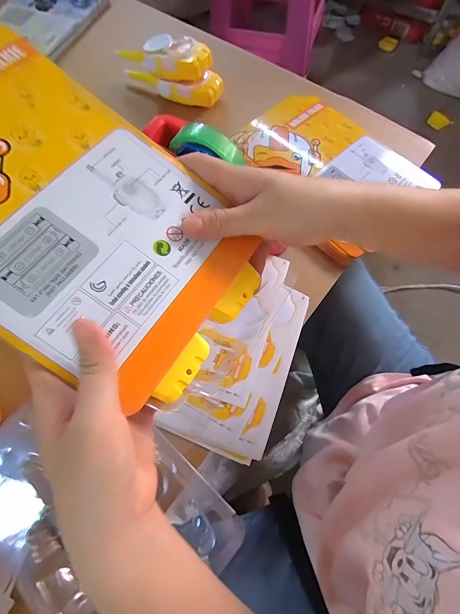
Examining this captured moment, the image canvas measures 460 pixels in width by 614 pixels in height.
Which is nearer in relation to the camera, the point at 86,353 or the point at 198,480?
the point at 86,353

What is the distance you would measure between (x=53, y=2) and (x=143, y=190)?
0.708 m

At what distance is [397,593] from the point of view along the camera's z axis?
0.156 metres

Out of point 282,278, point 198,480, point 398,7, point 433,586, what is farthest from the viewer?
point 398,7

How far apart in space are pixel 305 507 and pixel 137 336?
300 millimetres

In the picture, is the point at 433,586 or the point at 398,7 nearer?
the point at 433,586

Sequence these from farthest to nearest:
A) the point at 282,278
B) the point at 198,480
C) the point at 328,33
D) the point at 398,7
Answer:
1. the point at 328,33
2. the point at 398,7
3. the point at 198,480
4. the point at 282,278

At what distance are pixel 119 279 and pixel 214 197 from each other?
0.097 metres

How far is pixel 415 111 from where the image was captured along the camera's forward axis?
1.139m

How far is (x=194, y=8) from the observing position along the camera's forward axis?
117.8 centimetres

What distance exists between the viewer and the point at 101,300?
199mm

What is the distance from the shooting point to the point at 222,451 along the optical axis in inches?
13.64

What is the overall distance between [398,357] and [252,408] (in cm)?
22.3

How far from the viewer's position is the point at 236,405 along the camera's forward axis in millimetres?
354

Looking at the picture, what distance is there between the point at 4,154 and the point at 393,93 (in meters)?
1.323

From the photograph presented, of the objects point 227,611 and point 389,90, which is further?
point 389,90

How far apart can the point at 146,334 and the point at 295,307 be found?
0.235 metres

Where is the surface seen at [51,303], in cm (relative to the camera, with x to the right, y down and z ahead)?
(-10.8, -0.2, 19.1)

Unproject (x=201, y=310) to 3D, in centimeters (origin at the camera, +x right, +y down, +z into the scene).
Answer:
(-2.0, 0.3, 21.9)

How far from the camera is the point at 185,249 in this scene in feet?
0.740

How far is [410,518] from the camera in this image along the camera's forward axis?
0.581 ft

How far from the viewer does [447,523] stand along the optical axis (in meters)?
0.157

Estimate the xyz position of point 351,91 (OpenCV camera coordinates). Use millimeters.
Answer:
(456, -806, 1181)
